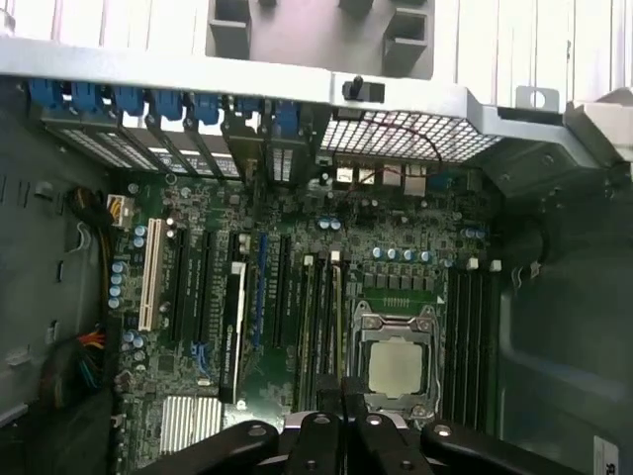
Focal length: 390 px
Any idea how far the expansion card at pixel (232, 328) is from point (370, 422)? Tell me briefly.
~150 millimetres

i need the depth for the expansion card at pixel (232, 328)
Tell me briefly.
Around 247 millimetres.

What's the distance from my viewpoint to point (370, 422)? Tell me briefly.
113 millimetres, roughly.

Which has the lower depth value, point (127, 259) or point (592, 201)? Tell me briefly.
Point (592, 201) is closer to the camera.

